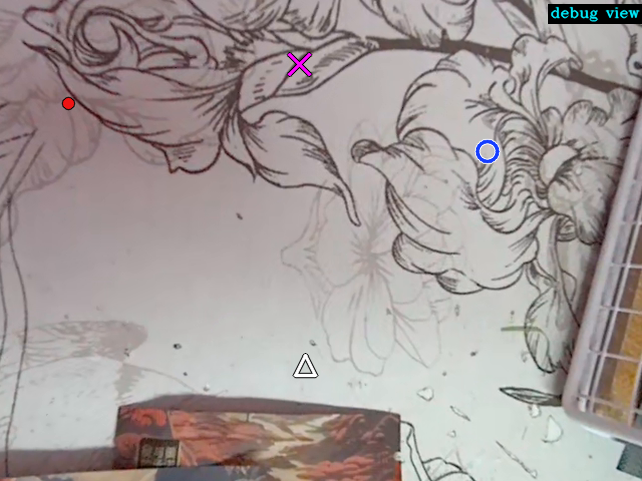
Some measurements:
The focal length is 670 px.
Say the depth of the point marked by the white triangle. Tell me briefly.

It's 0.177 metres away.

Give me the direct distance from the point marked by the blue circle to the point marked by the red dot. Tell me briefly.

It comes to 0.116 metres.

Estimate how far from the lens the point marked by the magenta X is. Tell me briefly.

It's 0.176 metres away.

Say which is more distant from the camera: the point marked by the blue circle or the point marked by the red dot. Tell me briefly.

The farther one is the point marked by the blue circle.

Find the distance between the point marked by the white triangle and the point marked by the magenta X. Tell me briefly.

My estimate is 0.073 metres.

